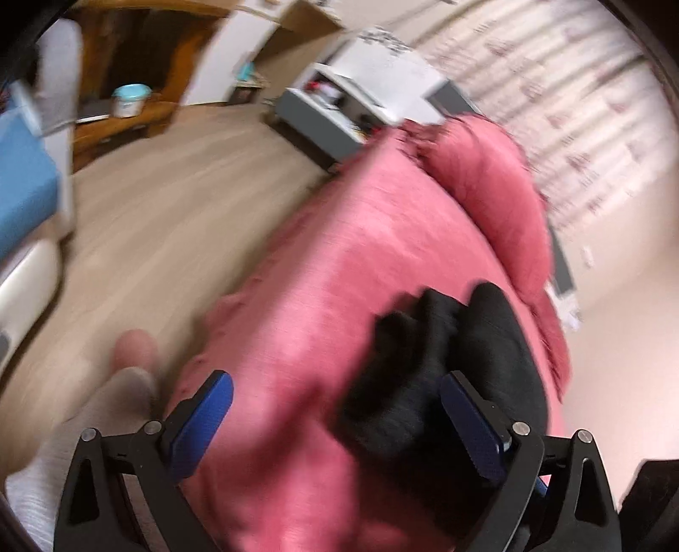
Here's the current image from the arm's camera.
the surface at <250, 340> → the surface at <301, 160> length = 1.291 m
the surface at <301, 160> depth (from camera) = 1.230 m
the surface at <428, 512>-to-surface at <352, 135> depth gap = 0.962 m
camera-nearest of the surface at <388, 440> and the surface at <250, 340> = The surface at <388, 440>
